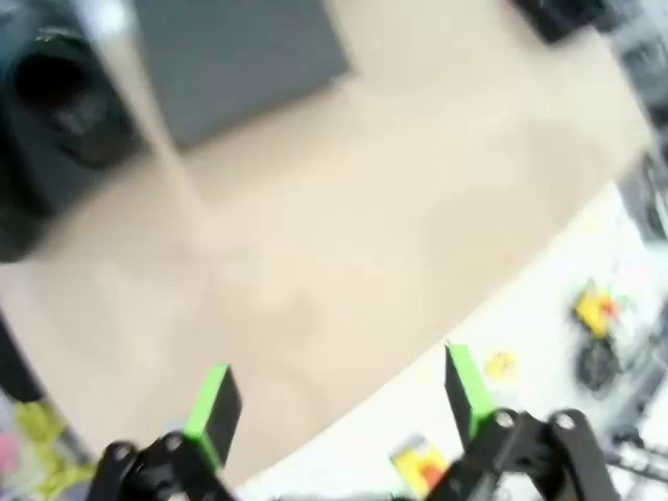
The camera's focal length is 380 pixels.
I'd like to know which is nearer the camera: the surface at (148, 483) or the surface at (503, 152).
Answer:
The surface at (148, 483)
distance camera the surface at (592, 136)
Answer:
Approximately 22.5 inches
Find the distance between the surface at (583, 124) and the camera.
Answer:
Approximately 22.3 inches
How far off is the surface at (301, 261) from whoever took this picture?
Answer:
Approximately 17.1 inches
Compute the depth of the surface at (344, 360) in camera coordinates.
Answer:
Approximately 17.4 inches
